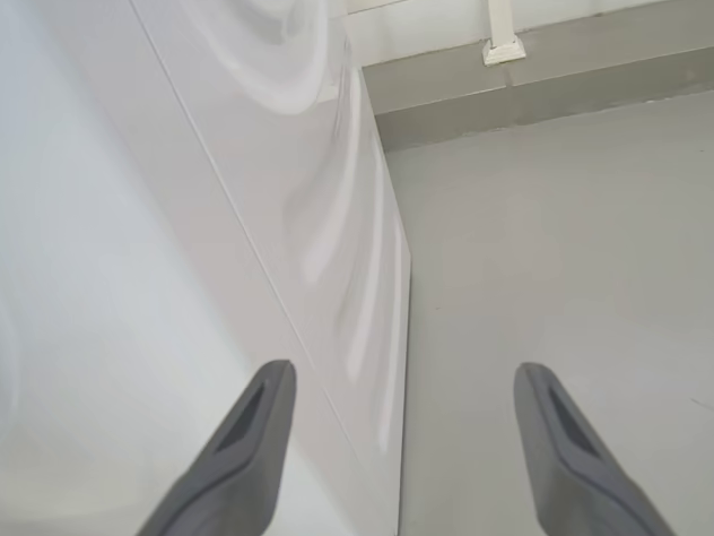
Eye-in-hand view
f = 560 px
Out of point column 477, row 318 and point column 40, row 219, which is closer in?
point column 40, row 219
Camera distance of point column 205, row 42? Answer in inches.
10.4
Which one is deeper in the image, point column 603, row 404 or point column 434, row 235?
point column 434, row 235
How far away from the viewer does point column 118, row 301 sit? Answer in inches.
9.2
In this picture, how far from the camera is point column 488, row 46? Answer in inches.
42.2
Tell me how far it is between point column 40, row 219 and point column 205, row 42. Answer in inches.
4.3
